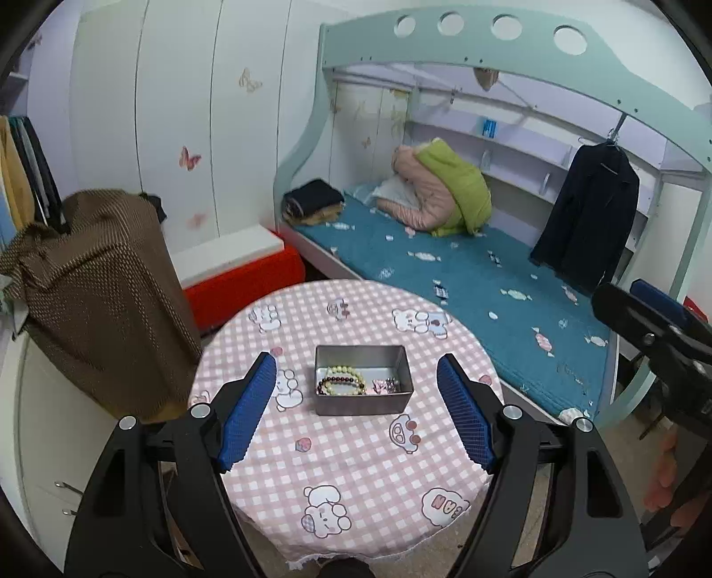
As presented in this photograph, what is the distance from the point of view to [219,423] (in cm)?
7.3

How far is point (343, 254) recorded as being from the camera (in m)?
1.300

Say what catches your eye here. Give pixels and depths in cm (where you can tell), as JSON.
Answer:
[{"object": "pink checked cloth", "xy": [347, 480], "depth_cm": 31.0}, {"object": "blue mattress", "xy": [472, 285], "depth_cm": 118.4}, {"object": "small metal tin", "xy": [363, 403], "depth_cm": 37.1}, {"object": "brown covered case", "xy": [98, 294]}, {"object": "dark jacket", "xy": [588, 218]}]

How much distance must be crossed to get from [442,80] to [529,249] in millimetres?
1286

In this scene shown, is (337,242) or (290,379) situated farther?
(337,242)

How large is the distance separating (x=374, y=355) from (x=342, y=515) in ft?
0.869

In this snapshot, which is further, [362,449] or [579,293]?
[579,293]

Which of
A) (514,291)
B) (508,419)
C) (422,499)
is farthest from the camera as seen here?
(514,291)

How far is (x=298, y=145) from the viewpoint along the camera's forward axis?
4.783 feet

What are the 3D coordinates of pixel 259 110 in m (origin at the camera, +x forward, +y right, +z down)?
(1.185, -0.522, -0.948)

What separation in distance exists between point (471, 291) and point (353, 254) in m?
0.577

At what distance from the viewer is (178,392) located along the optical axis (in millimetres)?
763

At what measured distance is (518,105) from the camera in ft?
4.174

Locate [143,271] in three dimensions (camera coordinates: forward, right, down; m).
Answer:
(0.561, -0.565, -0.038)

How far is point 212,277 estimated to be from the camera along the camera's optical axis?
1.199 m

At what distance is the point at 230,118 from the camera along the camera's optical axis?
1.108 meters

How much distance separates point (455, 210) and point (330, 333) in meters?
1.230

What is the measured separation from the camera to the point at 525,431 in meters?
0.064
